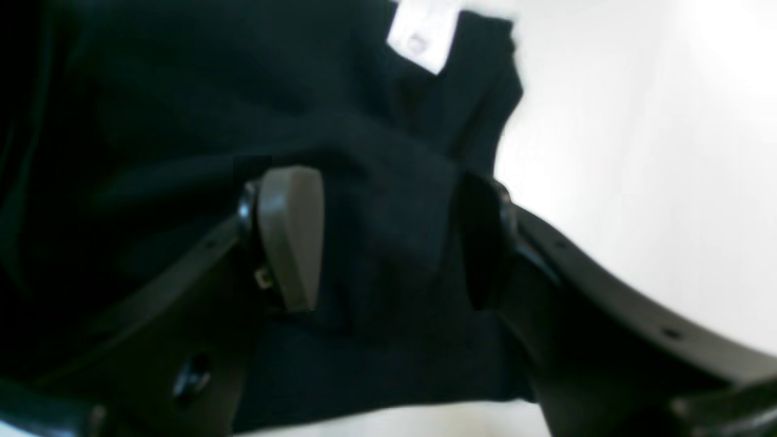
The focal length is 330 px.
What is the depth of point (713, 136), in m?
0.243
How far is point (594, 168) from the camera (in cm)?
22.3
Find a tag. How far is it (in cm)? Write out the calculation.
Location: (424, 33)
Edges: (393, 21), (453, 38)
Span in pixels = sqrt((453 - 393)^2 + (38 - 21)^2) = 62 px
Physical span: about 3.8 cm
Depth = focal length * physical span / span in pixels = 330 * 3.8 / 62 = 20.2 cm
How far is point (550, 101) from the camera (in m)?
0.217
